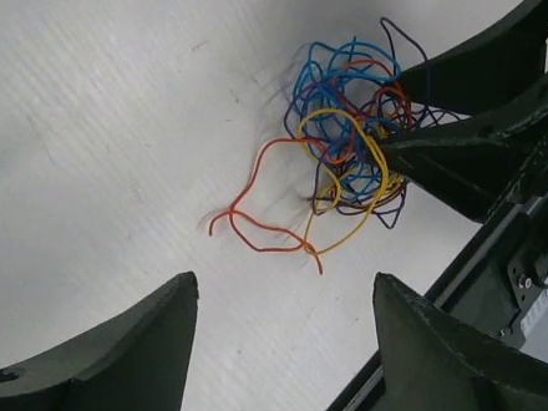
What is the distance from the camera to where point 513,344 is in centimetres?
49.6

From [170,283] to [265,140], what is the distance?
6.86 inches

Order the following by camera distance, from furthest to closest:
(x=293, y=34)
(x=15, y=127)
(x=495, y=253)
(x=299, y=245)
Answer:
(x=495, y=253) > (x=299, y=245) > (x=293, y=34) > (x=15, y=127)

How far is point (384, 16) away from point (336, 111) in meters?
0.080

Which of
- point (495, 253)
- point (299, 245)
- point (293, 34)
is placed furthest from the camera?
point (495, 253)

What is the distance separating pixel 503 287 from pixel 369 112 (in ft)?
0.857

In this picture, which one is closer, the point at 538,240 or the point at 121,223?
the point at 121,223

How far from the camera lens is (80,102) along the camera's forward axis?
235 millimetres

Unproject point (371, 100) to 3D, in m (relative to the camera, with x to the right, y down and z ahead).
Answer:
(0.066, -0.071, 0.330)

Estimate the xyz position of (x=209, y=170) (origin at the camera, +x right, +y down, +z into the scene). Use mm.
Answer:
(-36, -20, 279)

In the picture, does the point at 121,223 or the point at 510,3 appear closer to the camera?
the point at 121,223

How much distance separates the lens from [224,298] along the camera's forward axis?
298 millimetres

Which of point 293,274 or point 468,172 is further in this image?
point 293,274

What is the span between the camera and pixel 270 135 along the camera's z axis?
298 millimetres

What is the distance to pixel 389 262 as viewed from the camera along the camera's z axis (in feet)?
1.236

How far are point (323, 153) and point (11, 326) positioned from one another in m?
0.200

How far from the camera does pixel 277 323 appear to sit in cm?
32.5

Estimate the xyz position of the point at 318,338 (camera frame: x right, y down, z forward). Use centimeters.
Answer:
(3.2, 9.6, 34.8)

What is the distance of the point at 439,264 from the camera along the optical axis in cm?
41.4

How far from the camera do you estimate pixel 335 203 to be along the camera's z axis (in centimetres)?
32.7

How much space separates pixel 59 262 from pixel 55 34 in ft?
0.349

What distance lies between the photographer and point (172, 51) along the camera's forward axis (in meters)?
0.256

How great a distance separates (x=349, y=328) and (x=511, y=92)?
0.196m
